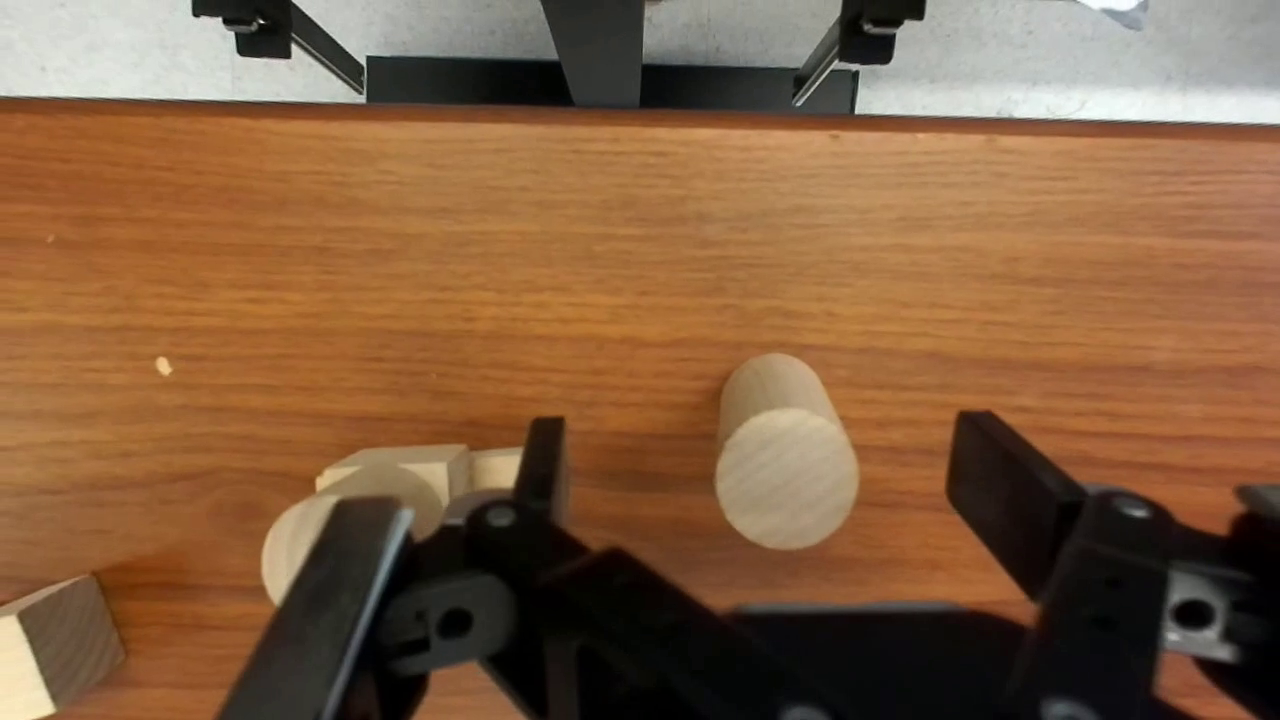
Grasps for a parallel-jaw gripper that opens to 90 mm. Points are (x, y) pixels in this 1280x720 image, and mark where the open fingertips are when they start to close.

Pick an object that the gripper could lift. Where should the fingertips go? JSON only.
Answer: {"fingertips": [[677, 501], [859, 377]]}

